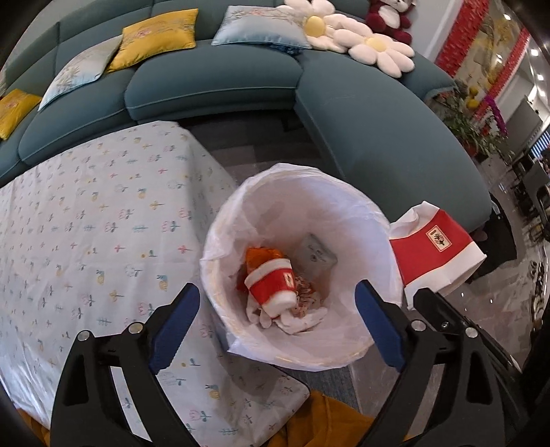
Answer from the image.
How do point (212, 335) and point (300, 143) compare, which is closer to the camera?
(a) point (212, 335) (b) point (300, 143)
a
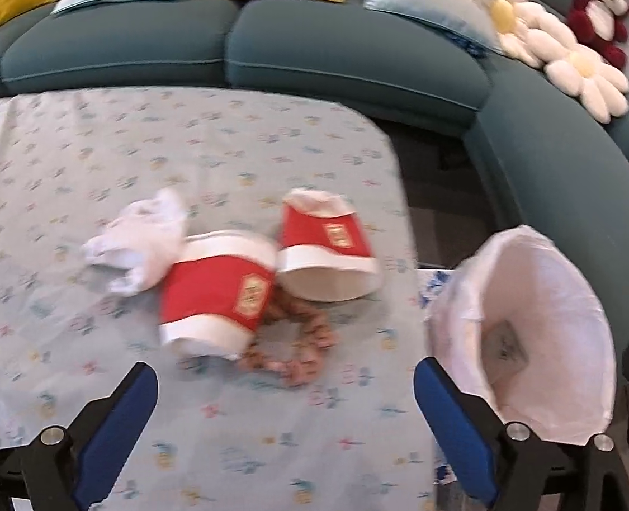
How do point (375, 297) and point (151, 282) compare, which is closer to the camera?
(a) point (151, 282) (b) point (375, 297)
a
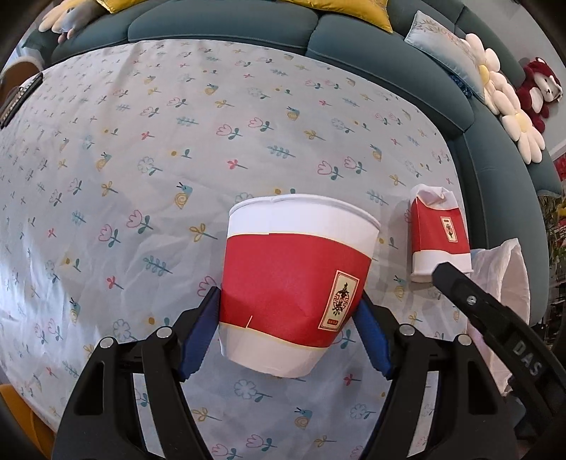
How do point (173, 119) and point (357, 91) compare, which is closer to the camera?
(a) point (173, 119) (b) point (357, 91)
a
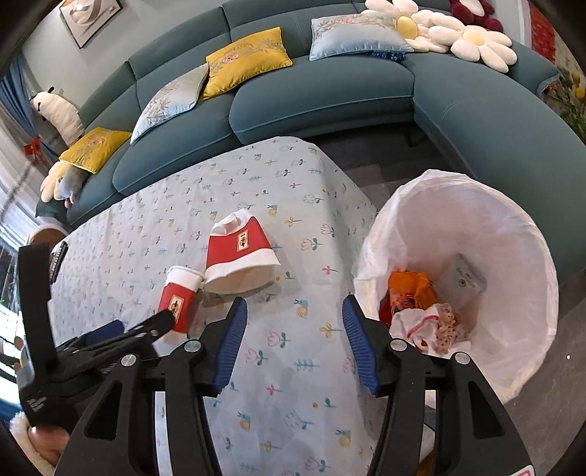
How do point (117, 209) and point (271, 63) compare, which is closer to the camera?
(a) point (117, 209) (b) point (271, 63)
a
